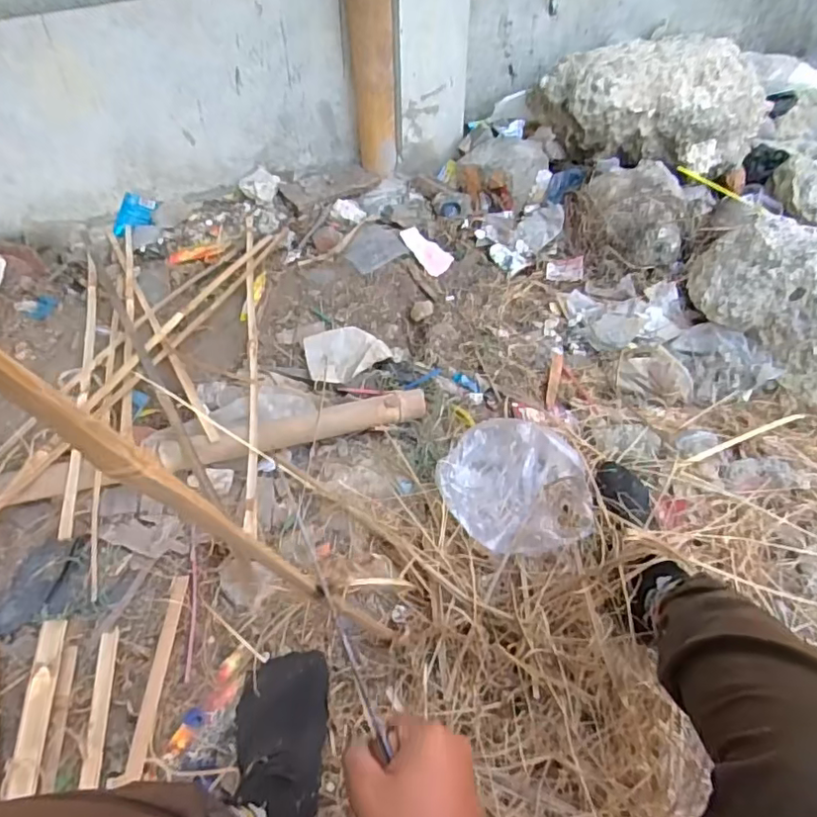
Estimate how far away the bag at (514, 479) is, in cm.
80.5
